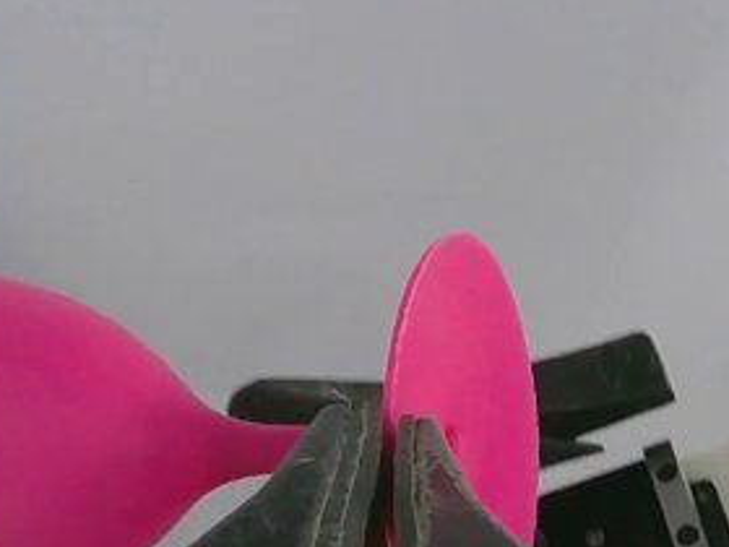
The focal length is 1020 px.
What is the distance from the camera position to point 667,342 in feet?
2.267

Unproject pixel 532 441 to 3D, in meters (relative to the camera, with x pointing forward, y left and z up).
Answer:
(0.204, -0.034, -0.034)

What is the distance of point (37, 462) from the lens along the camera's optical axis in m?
0.183

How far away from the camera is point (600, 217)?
2.186 feet

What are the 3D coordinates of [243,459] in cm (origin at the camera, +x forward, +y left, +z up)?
(17.7, 2.1, -3.2)

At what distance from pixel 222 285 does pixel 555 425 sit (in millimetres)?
460

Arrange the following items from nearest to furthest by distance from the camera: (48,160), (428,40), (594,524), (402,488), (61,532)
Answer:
(402,488), (61,532), (594,524), (428,40), (48,160)

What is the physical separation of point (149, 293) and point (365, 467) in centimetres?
62.2

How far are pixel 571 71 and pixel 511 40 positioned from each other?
1.67 inches

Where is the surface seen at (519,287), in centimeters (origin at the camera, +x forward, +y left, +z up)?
(68.8, -10.6, -1.0)

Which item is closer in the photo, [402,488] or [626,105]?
[402,488]

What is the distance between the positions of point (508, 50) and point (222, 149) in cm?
19.6

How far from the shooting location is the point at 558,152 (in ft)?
2.146

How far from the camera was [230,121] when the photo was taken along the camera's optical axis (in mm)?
673

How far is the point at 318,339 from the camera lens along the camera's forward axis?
28.17 inches

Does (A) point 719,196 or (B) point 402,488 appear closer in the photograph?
(B) point 402,488

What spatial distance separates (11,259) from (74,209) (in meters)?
0.062

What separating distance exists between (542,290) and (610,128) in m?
0.117

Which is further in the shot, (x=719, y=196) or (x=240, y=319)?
(x=240, y=319)

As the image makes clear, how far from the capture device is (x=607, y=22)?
62.4 cm

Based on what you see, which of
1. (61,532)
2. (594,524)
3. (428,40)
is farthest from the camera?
(428,40)

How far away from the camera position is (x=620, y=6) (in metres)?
0.620

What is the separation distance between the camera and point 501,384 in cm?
19.1
